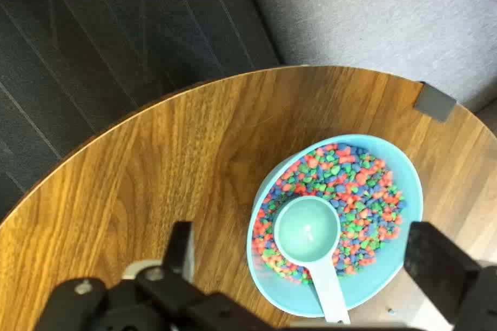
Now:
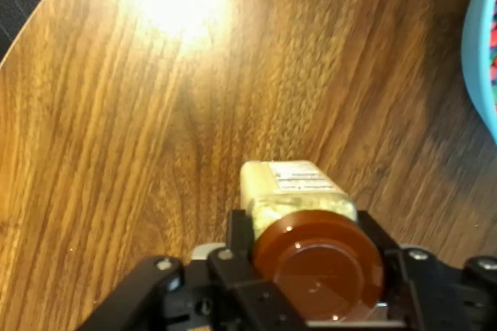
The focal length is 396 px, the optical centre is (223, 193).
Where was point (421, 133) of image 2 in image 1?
[238, 260]
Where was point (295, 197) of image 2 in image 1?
out of view
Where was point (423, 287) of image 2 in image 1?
on the gripper
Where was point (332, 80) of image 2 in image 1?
hidden
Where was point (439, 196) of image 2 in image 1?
[251, 289]
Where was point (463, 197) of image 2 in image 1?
hidden
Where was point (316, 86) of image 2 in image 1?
hidden
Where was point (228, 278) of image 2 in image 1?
on the gripper
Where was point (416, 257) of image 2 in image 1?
on the gripper
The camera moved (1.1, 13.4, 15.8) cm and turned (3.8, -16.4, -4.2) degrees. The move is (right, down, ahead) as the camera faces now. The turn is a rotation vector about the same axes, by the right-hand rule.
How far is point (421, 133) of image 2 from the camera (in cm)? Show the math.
Match in image 1: (238, 260)
Lens distortion: small
Without the rotation = (238, 260) rotated by (-3.8, 16.4, 4.2) degrees = (351, 297)
Parallax in y = 297 - 133 = 164 px
Pixels from centre = 297 - 193 = 104 px
Depth = (focal length * move down - pixels from centre * move ahead) / parallax = (396 * 13.4 - 104 * 15.8) / 164 = (5306.4 - 1643.2) / 164 = 3663.2 / 164 = 22.3 cm
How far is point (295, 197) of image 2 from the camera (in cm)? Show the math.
Match in image 1: out of view, so can't triangulate
Depth by eye ≈ 15.0 cm
